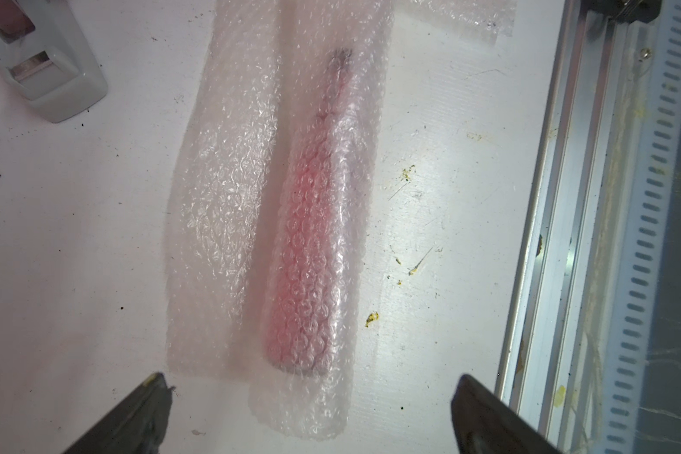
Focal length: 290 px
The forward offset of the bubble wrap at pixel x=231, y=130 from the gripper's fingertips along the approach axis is 18.3 centimeters.
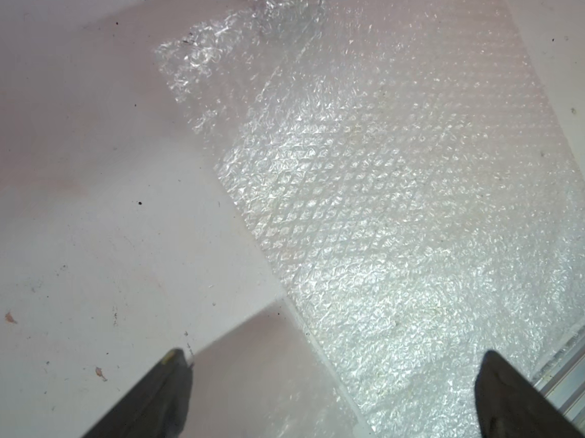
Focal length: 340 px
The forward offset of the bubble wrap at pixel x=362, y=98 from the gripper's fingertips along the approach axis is 21.7 centimeters.
